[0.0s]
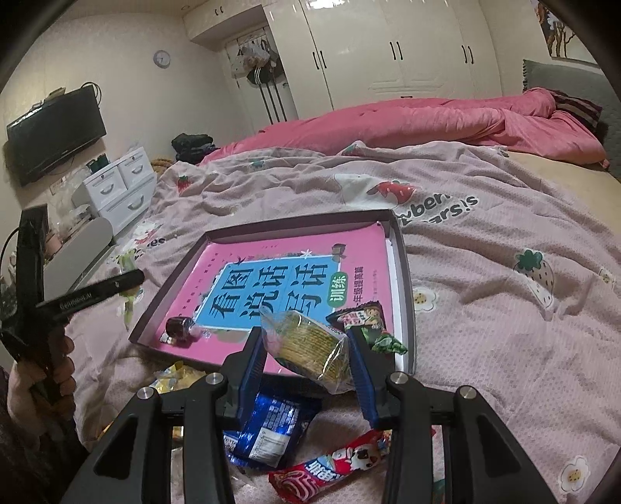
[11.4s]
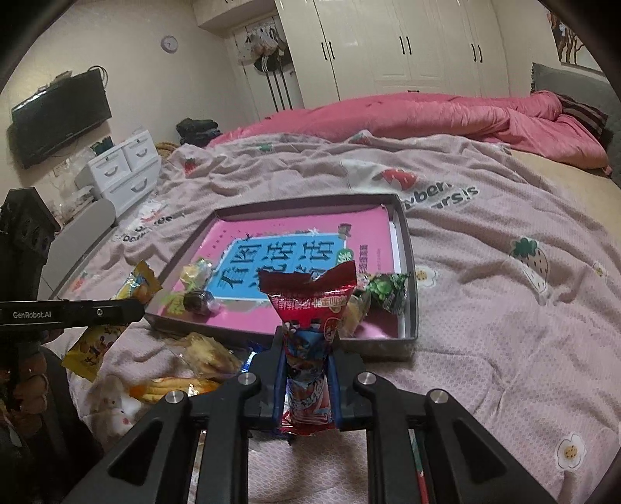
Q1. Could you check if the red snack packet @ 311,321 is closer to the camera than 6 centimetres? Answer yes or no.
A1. no

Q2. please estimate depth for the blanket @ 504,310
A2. Maybe 15.8 centimetres.

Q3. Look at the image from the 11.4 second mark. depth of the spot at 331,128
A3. Depth: 60.5 centimetres.

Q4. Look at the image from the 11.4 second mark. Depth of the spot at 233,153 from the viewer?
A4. Approximately 60.8 centimetres.

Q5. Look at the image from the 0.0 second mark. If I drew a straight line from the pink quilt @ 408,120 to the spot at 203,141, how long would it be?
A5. Best guess: 196.3 centimetres.

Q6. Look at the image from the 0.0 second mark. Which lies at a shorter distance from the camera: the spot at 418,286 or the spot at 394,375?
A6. Pretty sure it's the spot at 394,375.

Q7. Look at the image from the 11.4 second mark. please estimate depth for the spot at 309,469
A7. The spot at 309,469 sits about 12.0 centimetres away.

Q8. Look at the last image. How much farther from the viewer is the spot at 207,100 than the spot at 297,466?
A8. Estimated 189.6 centimetres.

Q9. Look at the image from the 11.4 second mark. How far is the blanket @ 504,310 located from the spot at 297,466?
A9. Just about 21.2 centimetres.

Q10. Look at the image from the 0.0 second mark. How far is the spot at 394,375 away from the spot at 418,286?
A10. Around 17.1 centimetres.

